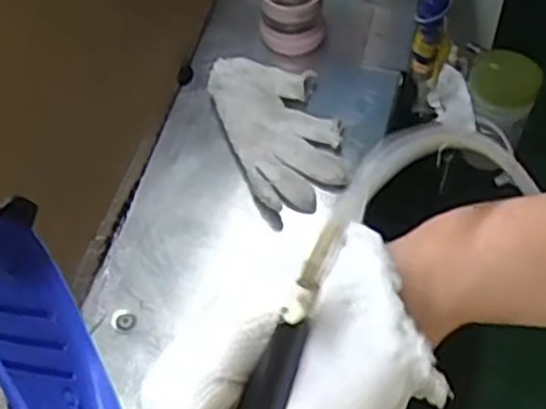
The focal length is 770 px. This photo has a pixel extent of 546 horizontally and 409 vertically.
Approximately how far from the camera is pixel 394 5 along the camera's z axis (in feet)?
2.933

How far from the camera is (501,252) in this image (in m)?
0.275

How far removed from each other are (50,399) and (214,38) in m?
0.572

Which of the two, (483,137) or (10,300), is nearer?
(10,300)

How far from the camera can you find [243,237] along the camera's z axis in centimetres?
69.7

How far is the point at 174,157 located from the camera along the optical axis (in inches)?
28.73

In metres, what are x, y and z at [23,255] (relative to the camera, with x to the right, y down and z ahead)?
(-0.109, 0.023, 0.339)

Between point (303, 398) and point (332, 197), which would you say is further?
point (332, 197)

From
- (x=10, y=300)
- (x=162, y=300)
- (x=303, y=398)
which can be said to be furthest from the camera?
(x=162, y=300)

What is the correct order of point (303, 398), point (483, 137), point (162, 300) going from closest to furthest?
point (303, 398) → point (162, 300) → point (483, 137)

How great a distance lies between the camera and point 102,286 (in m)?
0.668

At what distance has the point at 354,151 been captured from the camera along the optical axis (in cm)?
72.7

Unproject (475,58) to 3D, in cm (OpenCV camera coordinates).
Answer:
(22.5, -16.2, 84.6)

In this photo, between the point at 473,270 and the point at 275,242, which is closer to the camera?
the point at 473,270

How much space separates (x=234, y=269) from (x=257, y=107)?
165mm

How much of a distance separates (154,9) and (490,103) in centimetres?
38.8

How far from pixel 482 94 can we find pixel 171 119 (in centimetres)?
33.9

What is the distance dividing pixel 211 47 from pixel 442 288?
1.930ft

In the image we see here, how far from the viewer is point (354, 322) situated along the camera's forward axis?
0.260 m

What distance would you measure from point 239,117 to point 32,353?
1.446ft

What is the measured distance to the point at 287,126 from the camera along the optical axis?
0.736 metres

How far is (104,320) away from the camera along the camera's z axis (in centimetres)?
65.0

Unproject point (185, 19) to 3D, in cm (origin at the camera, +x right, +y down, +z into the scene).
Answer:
(-9.9, -21.0, 88.0)
